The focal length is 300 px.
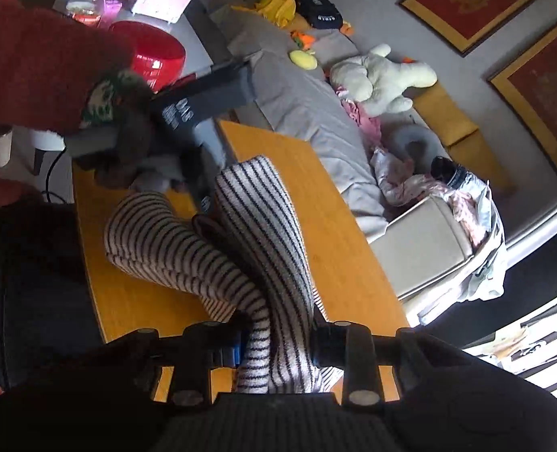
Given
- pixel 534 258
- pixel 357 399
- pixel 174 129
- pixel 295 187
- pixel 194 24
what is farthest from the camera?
pixel 194 24

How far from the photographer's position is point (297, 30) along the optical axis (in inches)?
71.13

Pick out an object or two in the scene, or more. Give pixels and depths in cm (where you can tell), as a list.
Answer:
- striped sweater (256,248)
- wooden table (337,248): 53.1 cm

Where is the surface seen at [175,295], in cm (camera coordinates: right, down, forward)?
(-10.5, 7.0, 28.7)

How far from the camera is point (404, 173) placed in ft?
4.023

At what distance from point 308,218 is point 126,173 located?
0.343 m

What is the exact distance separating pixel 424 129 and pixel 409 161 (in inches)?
8.45

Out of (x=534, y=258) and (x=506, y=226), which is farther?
(x=506, y=226)

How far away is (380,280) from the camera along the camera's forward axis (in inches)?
22.72

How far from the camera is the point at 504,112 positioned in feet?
4.182

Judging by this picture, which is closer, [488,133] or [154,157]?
[154,157]

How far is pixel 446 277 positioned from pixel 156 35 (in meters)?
1.144

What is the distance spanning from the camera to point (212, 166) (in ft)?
0.766

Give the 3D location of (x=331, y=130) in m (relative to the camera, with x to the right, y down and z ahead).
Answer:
(0.215, -0.390, 1.164)

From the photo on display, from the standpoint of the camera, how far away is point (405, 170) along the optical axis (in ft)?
4.094

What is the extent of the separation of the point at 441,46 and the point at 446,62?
12.9cm

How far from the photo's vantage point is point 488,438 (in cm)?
3.6

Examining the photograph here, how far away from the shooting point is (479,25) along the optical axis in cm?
127.5
